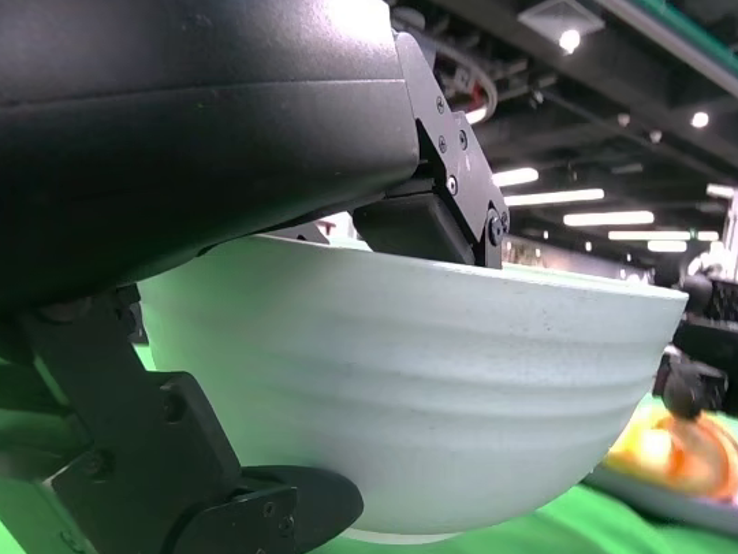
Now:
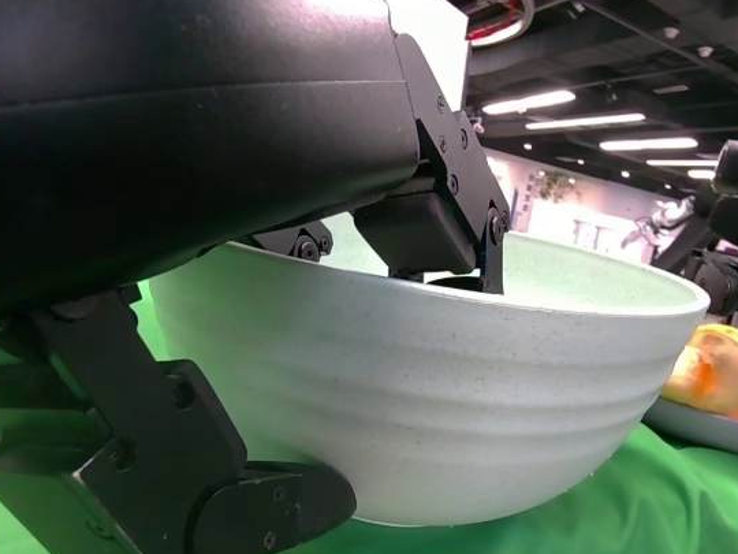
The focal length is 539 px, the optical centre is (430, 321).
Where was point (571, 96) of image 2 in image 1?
[535, 175]
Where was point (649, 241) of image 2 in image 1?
hidden
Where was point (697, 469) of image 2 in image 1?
[676, 549]
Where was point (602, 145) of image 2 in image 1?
[565, 220]
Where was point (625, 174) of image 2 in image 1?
[588, 246]
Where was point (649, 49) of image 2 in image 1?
[605, 134]
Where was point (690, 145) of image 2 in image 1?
[648, 220]
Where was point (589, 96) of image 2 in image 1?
[552, 175]
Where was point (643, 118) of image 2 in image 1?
[602, 195]
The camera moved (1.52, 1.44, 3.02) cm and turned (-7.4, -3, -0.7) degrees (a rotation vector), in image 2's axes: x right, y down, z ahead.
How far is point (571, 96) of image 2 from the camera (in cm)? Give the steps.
In image 1: (535, 175)
Lens distortion: small
With the camera's turn undone = (535, 175) rotated by (7.4, 3, 0.7) degrees = (572, 96)
Shift in x = 572 - 571 = 1 px, too small to triangulate
Depth ≈ 581.7 cm
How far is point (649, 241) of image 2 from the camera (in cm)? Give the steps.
In image 1: hidden, so can't triangulate
Depth ≈ 248.5 cm
